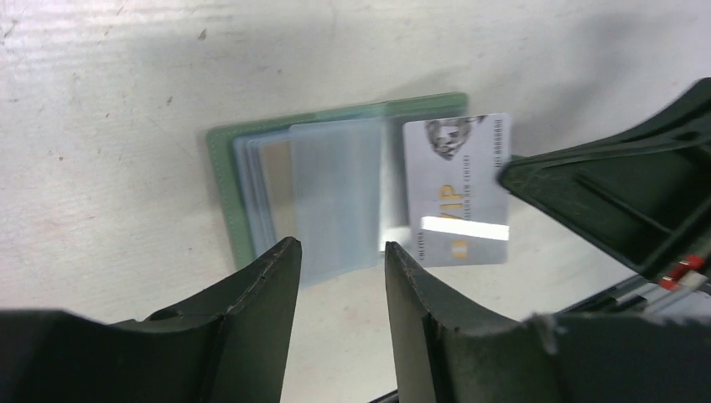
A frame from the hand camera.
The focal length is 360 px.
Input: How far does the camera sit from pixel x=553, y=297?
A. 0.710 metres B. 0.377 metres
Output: B. 0.377 metres
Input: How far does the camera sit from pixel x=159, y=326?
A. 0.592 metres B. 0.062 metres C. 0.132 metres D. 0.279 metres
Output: B. 0.062 metres
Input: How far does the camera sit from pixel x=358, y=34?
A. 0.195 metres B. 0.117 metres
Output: A. 0.195 metres
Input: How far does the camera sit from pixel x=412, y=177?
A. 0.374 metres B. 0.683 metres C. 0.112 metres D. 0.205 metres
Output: D. 0.205 metres
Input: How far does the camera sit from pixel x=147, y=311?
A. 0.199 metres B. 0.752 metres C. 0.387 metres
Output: A. 0.199 metres
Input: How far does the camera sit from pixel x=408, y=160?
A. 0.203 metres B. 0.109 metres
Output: A. 0.203 metres
